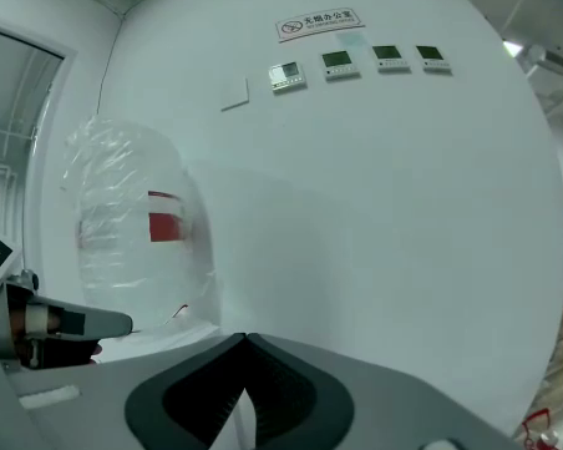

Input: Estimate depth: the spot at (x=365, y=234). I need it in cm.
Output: 36.9 cm
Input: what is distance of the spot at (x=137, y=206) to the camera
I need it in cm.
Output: 27.9 cm
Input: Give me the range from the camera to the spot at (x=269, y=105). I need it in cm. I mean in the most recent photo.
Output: 43.6 cm
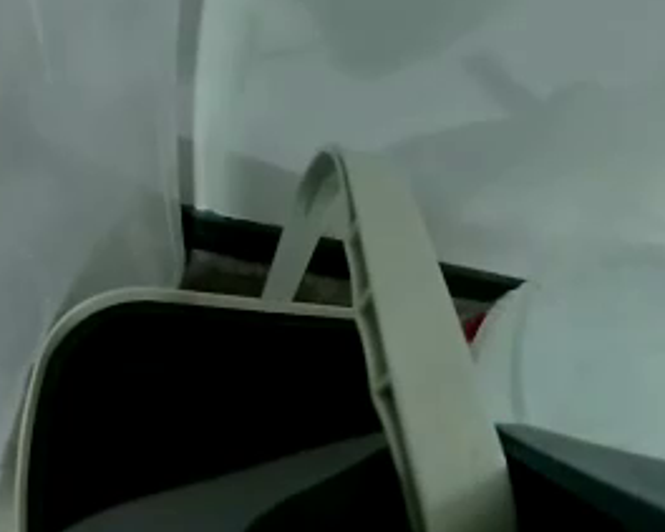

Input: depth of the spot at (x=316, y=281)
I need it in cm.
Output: 53.7 cm
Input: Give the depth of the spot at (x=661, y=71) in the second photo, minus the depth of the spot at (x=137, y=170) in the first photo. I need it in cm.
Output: -10.7 cm
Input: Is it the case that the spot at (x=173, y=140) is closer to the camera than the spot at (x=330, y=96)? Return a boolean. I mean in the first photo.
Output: false
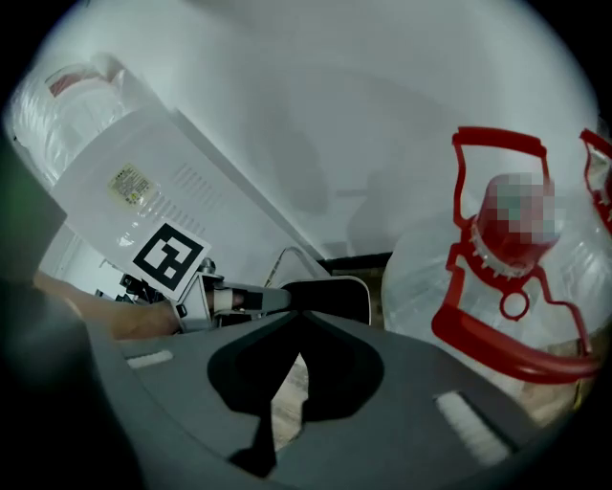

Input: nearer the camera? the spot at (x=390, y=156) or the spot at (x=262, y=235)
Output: the spot at (x=390, y=156)
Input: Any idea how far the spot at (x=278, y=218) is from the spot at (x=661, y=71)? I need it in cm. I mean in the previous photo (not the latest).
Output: 38.4 cm
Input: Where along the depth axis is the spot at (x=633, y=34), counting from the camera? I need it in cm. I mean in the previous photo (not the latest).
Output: 16.5 cm
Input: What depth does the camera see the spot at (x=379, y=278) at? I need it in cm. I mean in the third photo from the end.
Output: 35.5 cm
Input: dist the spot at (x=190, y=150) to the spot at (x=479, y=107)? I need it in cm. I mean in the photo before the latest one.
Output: 25.0 cm
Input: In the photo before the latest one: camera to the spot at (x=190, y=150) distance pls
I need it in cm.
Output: 33.7 cm
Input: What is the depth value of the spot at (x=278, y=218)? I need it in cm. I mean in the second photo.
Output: 42.4 cm
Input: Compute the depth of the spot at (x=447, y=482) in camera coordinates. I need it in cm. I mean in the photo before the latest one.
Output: 7.4 cm
